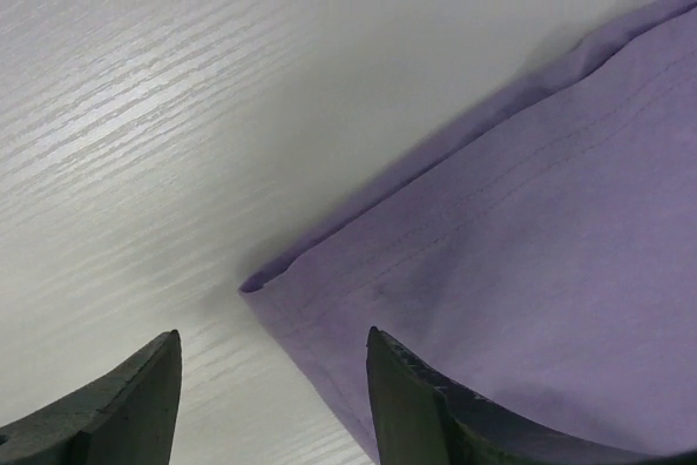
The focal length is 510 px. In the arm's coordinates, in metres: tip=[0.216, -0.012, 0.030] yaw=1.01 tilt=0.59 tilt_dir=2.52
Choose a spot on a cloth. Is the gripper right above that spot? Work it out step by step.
Cloth: pixel (550, 249)
Spot straight below the gripper: (271, 319)
Error right in the image ≈ 0.092 m
Error up in the image ≈ 0.023 m
Image right, in the arm's axes = (cos(yaw), sin(yaw)) = (cos(1.01), sin(1.01)) = (0.532, 0.847)
Image up, in the arm's axes = (-sin(yaw), cos(yaw)) = (-0.847, 0.532)
Move = error right · image right + error up · image up = 0.092 · (0.532, 0.847) + 0.023 · (-0.847, 0.532) = (0.029, 0.090) m
Target = tip + move = (0.216, -0.012) + (0.029, 0.090) = (0.245, 0.078) m
Distance to move = √(0.029² + 0.090²) = 0.095 m
Lined up (within 0.02 m)? 0.095 ≥ 0.02, so no
